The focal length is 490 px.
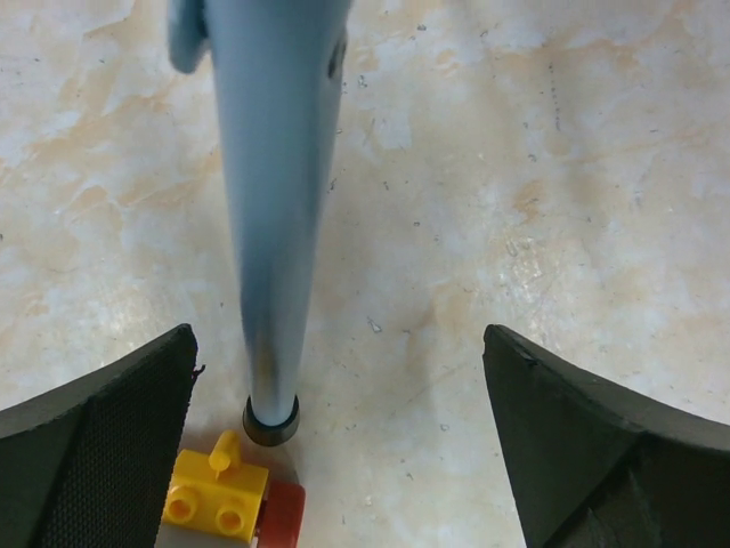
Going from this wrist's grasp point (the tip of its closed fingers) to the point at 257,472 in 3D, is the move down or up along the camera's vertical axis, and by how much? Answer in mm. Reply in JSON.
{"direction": "down", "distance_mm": 50}

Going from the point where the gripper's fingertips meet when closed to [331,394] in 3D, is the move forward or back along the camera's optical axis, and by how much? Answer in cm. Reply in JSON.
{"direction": "forward", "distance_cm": 3.4}

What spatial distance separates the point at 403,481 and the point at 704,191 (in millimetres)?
154

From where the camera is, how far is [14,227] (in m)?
0.172

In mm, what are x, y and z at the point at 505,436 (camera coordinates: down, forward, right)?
(43, 132, 37)

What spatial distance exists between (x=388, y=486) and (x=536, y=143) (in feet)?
0.454

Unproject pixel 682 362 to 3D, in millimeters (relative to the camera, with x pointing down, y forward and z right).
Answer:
(33, 189, 119)

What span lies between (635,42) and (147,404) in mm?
197

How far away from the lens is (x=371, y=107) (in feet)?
0.578

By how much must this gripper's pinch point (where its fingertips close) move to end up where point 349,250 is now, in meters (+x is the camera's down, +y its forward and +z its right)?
(-0.028, 0.030, 0.002)

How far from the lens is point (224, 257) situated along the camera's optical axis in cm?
17.7

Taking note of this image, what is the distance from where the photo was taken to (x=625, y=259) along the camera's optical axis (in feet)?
0.608

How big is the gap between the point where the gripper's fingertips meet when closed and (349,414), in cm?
4.8

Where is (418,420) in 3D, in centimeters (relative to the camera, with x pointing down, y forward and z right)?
(5.5, 18.5, 2.0)

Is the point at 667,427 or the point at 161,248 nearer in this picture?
the point at 667,427

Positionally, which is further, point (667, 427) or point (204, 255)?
point (204, 255)

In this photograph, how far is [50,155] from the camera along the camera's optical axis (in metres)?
0.171

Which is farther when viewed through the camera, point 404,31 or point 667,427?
point 404,31

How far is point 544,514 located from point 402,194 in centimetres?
11.1

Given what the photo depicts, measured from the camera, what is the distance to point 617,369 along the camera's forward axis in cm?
18.8

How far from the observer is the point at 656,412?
0.086 meters

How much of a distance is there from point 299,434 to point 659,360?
13.8cm

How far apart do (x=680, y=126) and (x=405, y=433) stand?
15.0 centimetres

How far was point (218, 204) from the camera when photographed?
176mm

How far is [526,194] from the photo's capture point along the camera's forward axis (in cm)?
18.2
